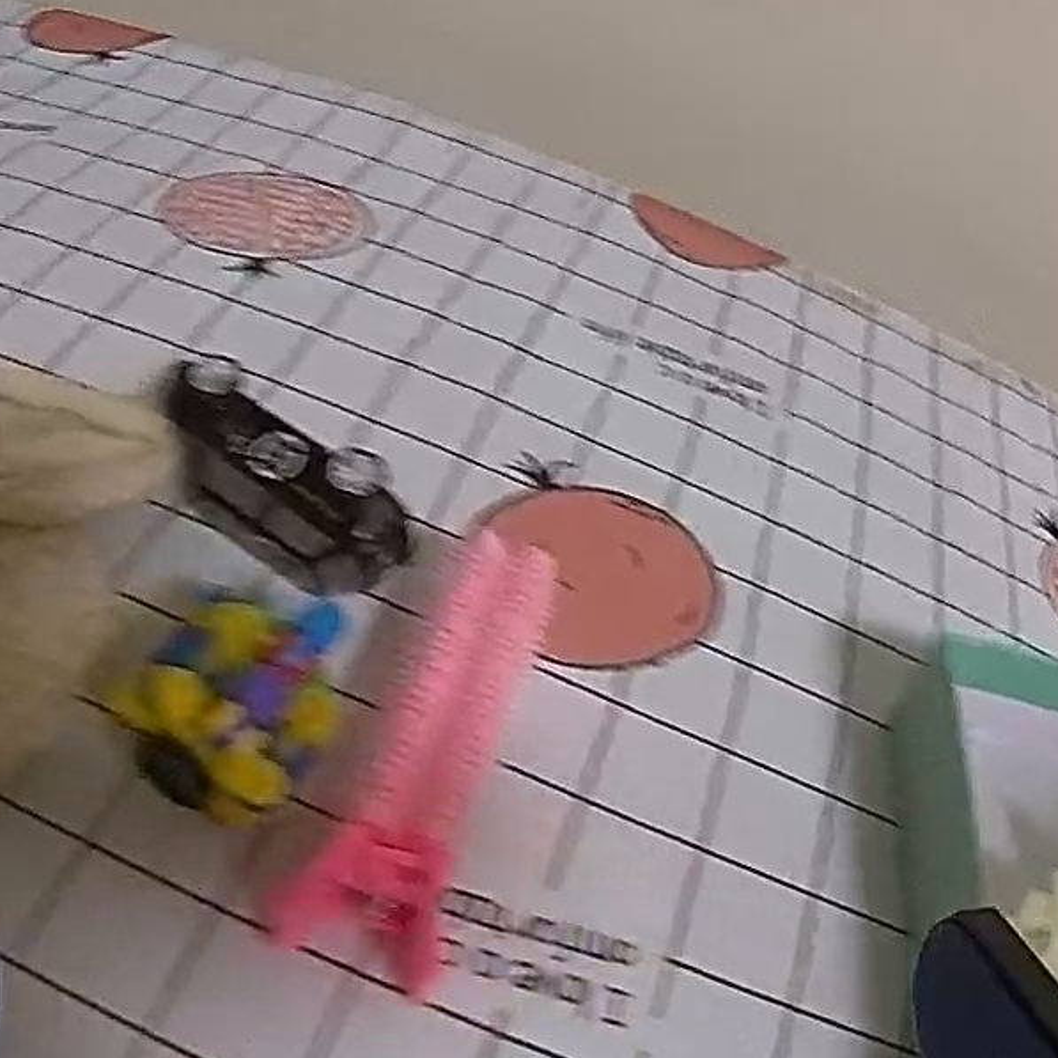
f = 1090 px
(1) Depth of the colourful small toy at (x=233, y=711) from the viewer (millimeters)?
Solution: 188 mm
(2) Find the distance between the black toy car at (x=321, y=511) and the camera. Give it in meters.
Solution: 0.237 m
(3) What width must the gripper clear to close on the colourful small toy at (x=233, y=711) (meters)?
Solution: 0.048 m
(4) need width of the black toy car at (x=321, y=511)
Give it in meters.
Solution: 0.027 m
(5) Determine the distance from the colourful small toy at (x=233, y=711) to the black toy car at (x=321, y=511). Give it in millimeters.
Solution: 64 mm
